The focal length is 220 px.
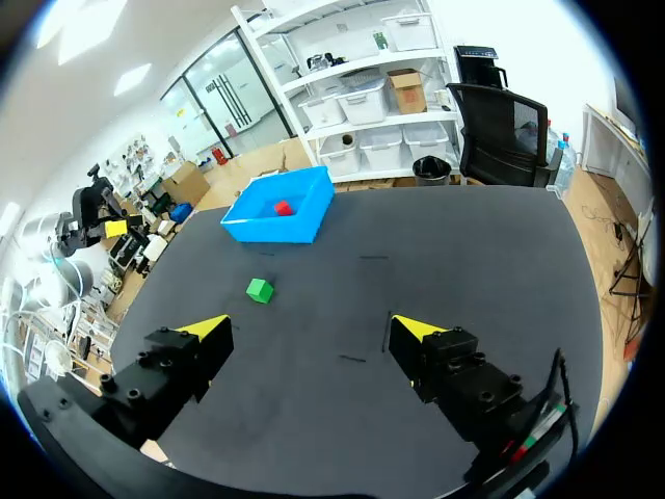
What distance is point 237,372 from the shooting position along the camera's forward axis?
11.22 inches

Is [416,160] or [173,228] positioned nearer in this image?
[416,160]

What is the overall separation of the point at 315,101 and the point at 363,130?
1.330ft

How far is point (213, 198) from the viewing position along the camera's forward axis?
278.3 cm

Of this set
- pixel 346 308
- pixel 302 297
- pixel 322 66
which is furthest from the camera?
pixel 322 66

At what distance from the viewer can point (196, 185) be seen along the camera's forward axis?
3.04 meters

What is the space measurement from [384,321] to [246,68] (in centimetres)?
391.4

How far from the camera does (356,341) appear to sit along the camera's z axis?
26.1 cm

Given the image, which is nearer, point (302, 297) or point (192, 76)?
point (302, 297)

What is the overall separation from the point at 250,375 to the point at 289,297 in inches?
5.66

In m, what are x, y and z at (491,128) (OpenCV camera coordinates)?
(0.705, -0.469, 0.600)

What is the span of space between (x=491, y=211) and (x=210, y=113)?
446.2 centimetres

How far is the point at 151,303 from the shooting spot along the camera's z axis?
0.51 metres

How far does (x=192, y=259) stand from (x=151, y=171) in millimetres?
4402

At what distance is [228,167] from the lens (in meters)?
3.53

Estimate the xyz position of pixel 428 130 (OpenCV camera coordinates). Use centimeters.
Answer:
(77.2, -80.0, 128.1)

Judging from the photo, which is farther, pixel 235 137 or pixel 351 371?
pixel 235 137

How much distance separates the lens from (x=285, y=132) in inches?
132.00

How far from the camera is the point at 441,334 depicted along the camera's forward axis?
7.5cm

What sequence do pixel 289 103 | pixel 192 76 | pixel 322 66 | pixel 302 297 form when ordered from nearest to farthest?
pixel 302 297
pixel 322 66
pixel 289 103
pixel 192 76

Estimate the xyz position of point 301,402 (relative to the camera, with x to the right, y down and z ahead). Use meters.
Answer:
(-0.023, 0.205, 0.226)

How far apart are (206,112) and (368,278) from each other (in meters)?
4.41

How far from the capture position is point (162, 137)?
11.122 ft
